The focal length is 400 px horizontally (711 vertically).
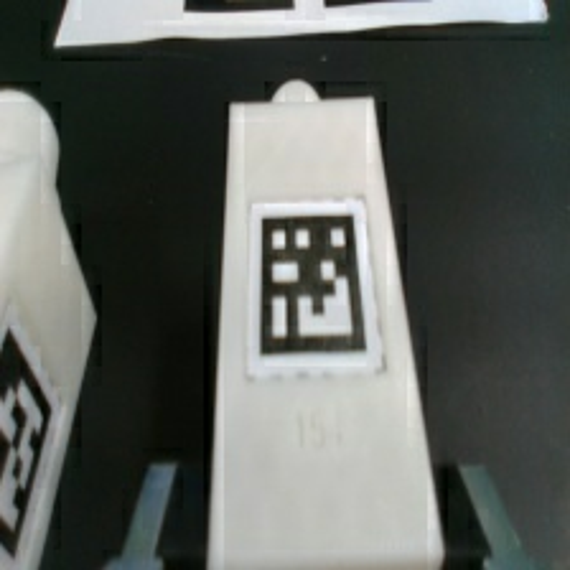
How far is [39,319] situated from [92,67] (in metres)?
0.092

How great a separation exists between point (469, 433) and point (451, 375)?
0.034 ft

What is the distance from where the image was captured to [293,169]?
0.074 metres

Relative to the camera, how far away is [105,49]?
0.563 ft

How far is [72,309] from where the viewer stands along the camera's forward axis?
11.0 cm

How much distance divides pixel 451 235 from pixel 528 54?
7.3 centimetres

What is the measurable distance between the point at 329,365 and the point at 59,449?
7.5 cm

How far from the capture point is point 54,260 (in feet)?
0.333

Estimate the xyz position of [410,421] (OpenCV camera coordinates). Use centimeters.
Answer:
(2.1, 1.4, 7.0)

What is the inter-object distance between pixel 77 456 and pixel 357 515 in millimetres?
79

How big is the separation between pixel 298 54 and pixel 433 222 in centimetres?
7.1

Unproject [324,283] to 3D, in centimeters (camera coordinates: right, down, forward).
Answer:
(0.7, 0.0, 7.6)

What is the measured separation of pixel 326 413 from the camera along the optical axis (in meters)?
0.072

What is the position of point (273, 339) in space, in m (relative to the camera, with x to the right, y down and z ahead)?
(-0.003, 0.006, 0.072)

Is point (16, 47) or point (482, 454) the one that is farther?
point (16, 47)

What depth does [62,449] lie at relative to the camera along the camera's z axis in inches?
4.19

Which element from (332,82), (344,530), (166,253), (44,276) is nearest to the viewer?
(344,530)

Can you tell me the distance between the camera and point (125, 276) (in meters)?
0.128

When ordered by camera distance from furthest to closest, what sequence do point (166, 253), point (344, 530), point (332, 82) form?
point (332, 82) → point (166, 253) → point (344, 530)

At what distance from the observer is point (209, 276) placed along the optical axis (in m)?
0.127

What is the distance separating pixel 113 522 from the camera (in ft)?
0.329

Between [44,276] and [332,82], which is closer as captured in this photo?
[44,276]

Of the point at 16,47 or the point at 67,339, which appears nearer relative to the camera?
the point at 67,339
